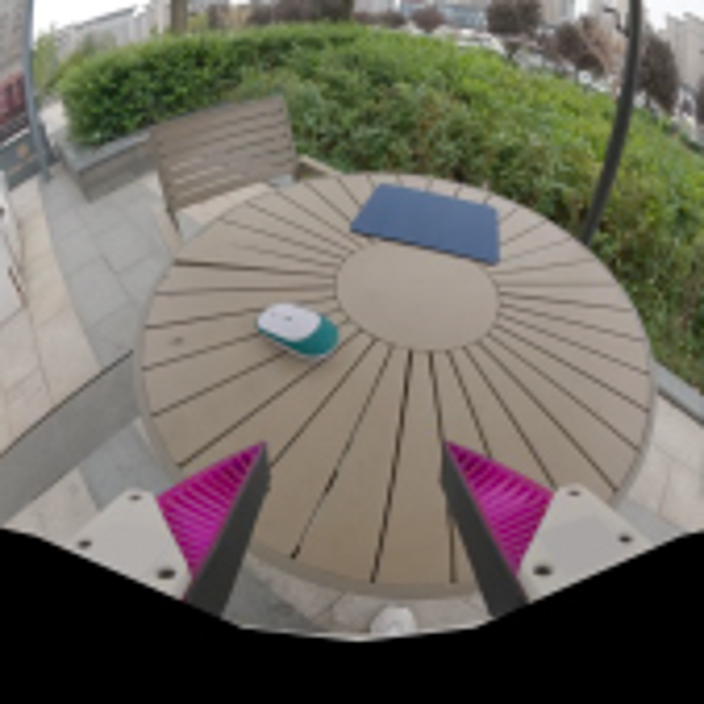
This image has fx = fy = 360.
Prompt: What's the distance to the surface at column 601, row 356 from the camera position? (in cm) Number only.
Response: 42.7

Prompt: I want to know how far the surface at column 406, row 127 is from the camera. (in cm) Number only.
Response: 182.5

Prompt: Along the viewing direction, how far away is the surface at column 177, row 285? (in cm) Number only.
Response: 49.3

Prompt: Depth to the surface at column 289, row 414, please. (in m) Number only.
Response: 0.372

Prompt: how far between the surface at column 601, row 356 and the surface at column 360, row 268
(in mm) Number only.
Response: 380

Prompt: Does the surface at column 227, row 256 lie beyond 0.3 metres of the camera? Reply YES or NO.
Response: YES

